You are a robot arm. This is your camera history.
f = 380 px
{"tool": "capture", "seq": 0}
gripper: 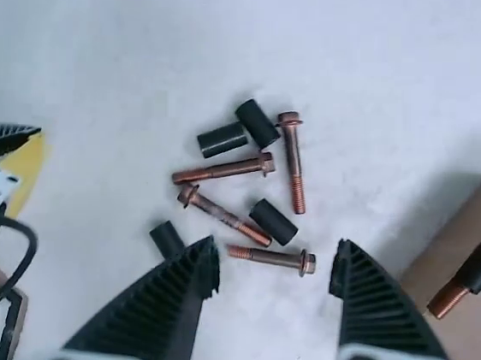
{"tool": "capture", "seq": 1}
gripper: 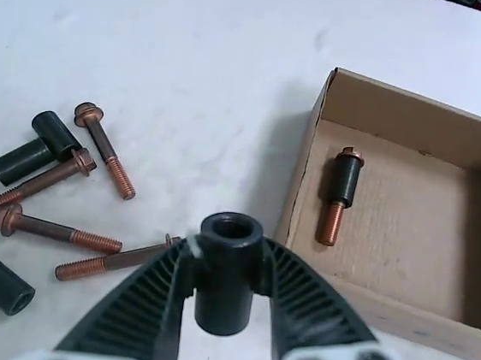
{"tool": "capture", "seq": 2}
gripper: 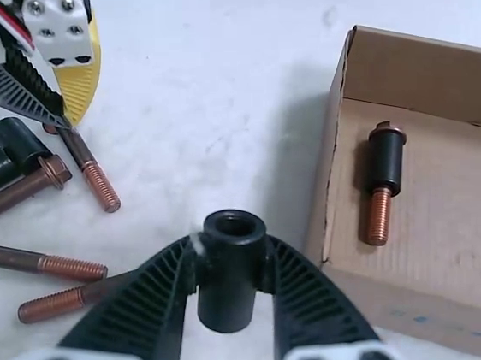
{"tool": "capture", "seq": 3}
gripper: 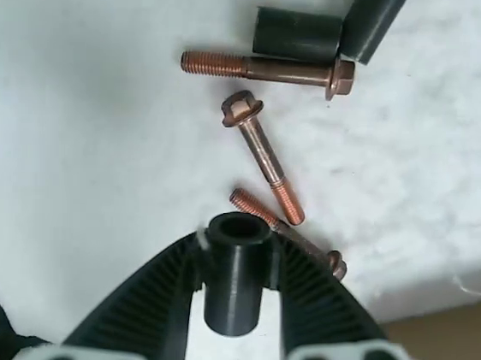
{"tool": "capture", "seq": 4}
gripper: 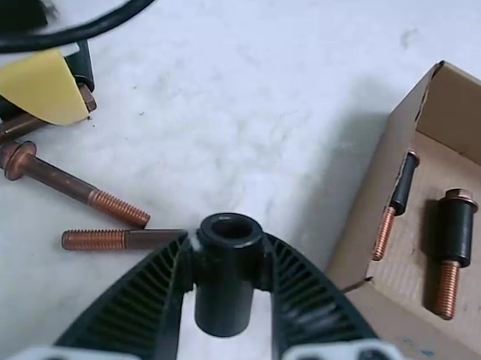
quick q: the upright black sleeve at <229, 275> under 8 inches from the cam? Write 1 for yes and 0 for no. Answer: 1
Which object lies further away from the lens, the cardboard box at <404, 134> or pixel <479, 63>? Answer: pixel <479, 63>
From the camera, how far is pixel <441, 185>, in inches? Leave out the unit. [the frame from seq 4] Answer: 9.3
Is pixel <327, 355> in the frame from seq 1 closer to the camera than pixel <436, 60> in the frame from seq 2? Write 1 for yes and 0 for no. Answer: 1
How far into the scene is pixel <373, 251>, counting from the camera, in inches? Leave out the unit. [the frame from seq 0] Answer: 11.0
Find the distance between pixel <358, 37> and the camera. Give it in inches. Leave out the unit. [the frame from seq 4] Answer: 11.4
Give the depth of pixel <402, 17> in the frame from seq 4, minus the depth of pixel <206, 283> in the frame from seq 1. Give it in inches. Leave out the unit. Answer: 7.5
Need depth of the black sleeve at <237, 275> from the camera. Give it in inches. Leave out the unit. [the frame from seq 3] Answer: 4.6
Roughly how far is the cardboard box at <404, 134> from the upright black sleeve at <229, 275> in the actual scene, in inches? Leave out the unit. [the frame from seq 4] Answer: 5.2
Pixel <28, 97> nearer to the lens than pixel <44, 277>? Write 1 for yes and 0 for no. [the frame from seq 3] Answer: 1
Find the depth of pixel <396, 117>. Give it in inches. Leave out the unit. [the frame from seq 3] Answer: 7.0
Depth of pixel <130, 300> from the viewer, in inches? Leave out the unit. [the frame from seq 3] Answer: 3.7
